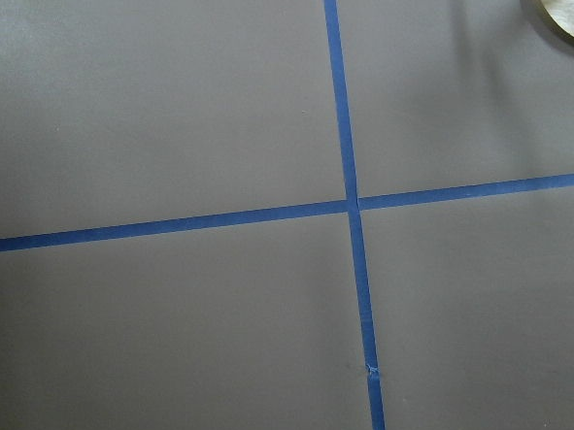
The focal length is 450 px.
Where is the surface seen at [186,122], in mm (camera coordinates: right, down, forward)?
(-79, -73, 356)

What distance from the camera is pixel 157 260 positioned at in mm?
356

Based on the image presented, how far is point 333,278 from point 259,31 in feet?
0.666

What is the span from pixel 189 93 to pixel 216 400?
24.2 cm

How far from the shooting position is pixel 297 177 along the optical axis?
35.6 cm

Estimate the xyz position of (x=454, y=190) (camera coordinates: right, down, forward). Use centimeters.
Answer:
(13.2, -1.9, 35.5)

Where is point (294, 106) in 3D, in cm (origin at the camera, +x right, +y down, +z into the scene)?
(0.6, -8.6, 35.6)

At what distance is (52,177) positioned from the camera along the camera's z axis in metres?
0.357

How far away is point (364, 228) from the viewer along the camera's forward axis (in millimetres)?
355

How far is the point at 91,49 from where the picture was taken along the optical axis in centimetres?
35.7

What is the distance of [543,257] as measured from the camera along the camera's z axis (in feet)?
1.162

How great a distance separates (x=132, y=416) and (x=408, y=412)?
0.216m

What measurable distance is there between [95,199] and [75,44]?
12.4 centimetres

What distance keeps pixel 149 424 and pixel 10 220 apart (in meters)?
0.193

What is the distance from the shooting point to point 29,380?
0.356 m

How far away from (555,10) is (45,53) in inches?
15.73

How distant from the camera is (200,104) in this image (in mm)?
356

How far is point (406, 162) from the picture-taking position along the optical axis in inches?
13.98
